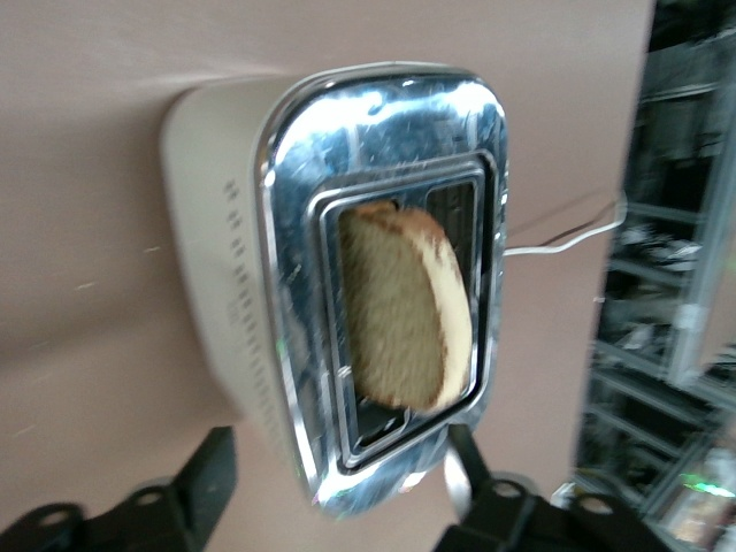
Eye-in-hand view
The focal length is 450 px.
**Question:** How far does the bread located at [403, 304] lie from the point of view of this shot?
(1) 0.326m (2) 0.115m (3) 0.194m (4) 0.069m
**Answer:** 3

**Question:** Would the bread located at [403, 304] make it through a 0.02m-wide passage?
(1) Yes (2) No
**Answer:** 2

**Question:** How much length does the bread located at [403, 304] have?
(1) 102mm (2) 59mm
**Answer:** 1

